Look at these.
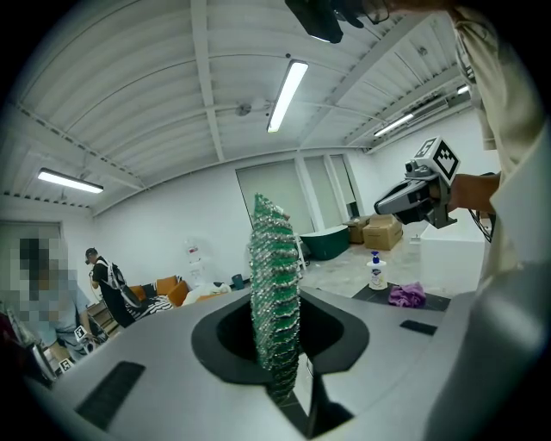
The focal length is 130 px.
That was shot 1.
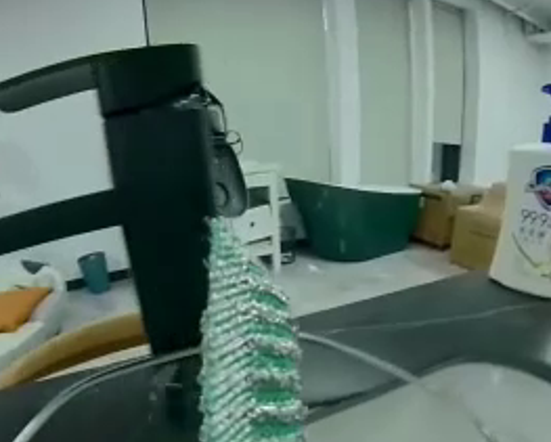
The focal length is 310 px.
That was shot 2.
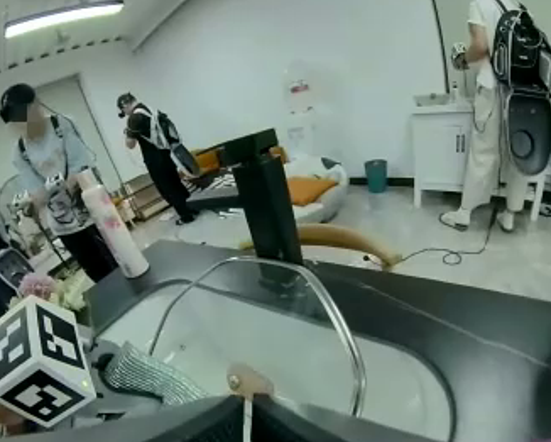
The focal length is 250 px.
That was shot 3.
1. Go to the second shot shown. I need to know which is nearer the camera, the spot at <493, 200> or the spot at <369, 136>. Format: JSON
{"answer": "spot at <493, 200>"}
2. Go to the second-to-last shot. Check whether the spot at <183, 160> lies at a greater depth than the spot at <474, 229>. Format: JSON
{"answer": false}
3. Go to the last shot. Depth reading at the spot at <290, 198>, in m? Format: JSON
{"answer_m": 0.29}
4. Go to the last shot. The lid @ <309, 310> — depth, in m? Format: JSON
{"answer_m": 0.28}
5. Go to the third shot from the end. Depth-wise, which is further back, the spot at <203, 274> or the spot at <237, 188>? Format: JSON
{"answer": "spot at <237, 188>"}
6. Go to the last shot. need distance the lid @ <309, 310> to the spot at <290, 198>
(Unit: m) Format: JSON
{"answer_m": 0.13}
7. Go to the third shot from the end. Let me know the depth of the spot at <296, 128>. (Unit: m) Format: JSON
{"answer_m": 2.43}
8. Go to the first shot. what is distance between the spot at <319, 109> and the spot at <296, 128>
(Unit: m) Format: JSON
{"answer_m": 0.64}
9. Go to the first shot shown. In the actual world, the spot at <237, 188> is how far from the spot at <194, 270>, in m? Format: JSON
{"answer_m": 1.94}
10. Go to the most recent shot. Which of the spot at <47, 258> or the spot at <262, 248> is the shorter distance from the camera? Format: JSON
{"answer": "spot at <262, 248>"}
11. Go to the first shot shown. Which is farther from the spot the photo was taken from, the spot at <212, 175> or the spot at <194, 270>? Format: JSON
{"answer": "spot at <212, 175>"}
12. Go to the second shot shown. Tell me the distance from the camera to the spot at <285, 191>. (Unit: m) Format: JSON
{"answer_m": 2.75}
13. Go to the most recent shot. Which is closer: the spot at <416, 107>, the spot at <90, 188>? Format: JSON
{"answer": "spot at <90, 188>"}
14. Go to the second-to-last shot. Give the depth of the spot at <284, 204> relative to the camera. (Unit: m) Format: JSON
{"answer_m": 2.78}
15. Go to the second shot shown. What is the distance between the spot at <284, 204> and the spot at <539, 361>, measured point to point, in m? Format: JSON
{"answer_m": 2.61}
